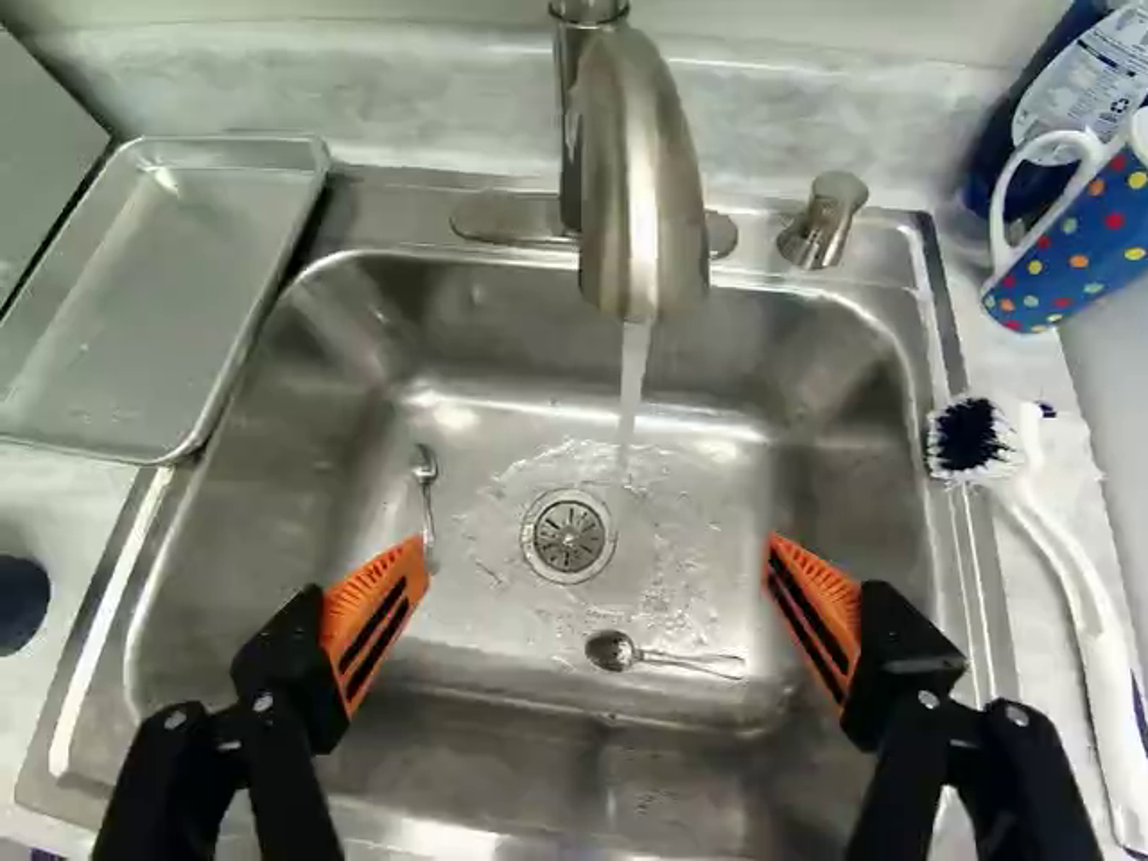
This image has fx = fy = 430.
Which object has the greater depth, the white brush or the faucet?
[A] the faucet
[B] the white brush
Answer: [B]
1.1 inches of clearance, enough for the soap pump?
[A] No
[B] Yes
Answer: [A]
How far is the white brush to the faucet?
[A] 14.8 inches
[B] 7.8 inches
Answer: [A]
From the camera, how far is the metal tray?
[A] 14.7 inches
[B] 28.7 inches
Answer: [A]
